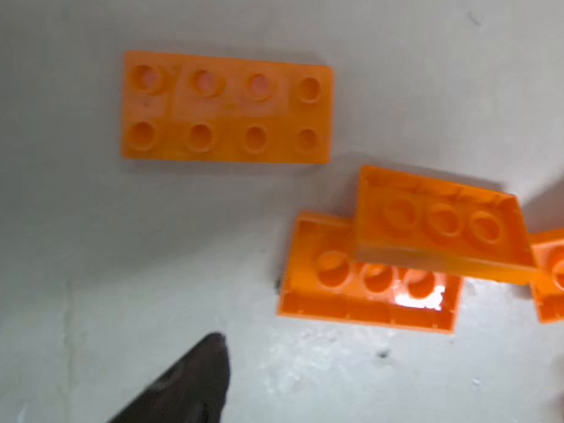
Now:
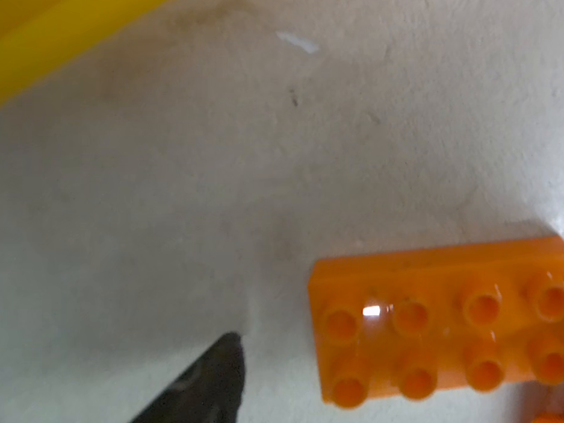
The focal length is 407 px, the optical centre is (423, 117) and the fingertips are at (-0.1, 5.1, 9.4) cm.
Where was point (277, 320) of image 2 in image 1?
[95, 91]
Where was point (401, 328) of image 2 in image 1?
[193, 97]
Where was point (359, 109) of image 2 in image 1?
out of view
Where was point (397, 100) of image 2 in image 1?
out of view
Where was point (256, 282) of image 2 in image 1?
[84, 58]
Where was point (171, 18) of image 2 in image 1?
out of view
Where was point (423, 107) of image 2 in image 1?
out of view
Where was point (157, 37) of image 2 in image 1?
out of view
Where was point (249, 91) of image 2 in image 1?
out of view
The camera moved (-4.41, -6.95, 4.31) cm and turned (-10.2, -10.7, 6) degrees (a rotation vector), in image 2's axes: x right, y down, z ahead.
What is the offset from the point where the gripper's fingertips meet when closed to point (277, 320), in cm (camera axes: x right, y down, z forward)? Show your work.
In image 1: (95, 91)
Lens distortion: small
Without the rotation = (95, 91) rotated by (10.2, 10.7, -6) degrees = (196, 52)
Parallax in y = 52 - 320 = -268 px
Pixels from centre = 52 - 117 = -65 px
Depth = (focal length * move down - pixels from centre * move ahead) / parallax = (407 * (-6.95) - (-65) * 4.31) / (-268) = (-2828.65 - (-280.15)) / (-268) = -2548.5 / (-268) = 9.5 cm
Right of the camera: about -3.4 cm
Down from the camera: about 4.4 cm
Offset = (right, down, depth) - fingertips = (-3.4, 4.4, 9.5) - (-0.1, 5.1, 9.4) = (-3.3, -0.7, 0.1) cm
Between the fingers? maybe
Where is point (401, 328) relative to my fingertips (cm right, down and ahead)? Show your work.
In image 1: (193, 97)
Lens distortion: small
Without the rotation = (193, 97) rotated by (10.2, 10.7, -6) degrees = (277, 47)
Parallax in y = 47 - 328 = -281 px
Pixels from centre = 47 - 117 = -70 px
Depth = (focal length * move down - pixels from centre * move ahead) / parallax = (407 * (-6.95) - (-70) * 4.31) / (-281) = (-2828.65 - (-301.7)) / (-281) = -2526.95 / (-281) = 9.0 cm
Right of the camera: about -0.5 cm
Down from the camera: about 4.4 cm
Offset = (right, down, depth) - fingertips = (-0.5, 4.4, 9.0) - (-0.1, 5.1, 9.4) = (-0.4, -0.7, -0.4) cm
Between the fingers? yes
